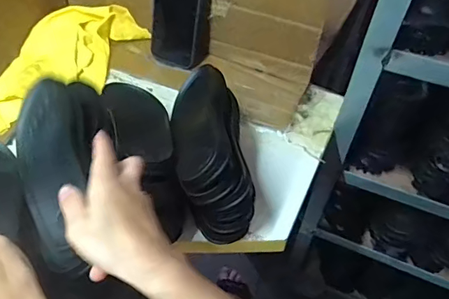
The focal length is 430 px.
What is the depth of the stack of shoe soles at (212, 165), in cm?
52.2
